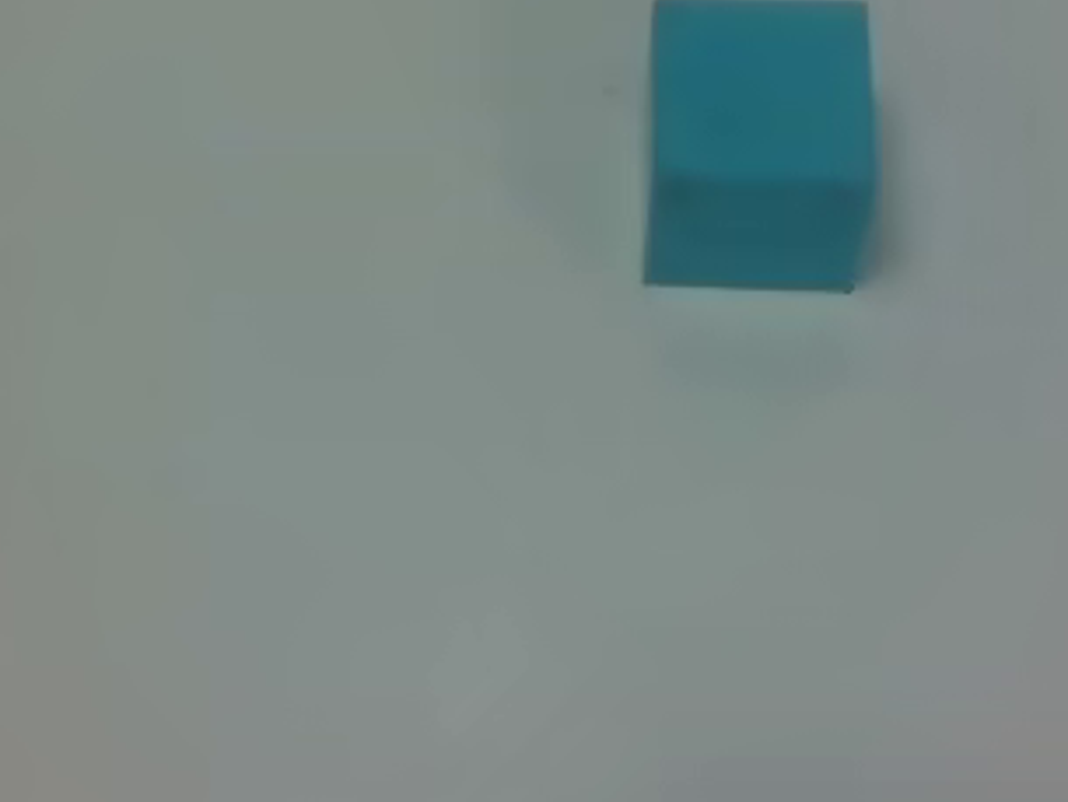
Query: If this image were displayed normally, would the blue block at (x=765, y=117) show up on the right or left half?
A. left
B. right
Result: B. right
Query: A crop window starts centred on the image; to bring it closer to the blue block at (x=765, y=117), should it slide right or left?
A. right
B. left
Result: A. right
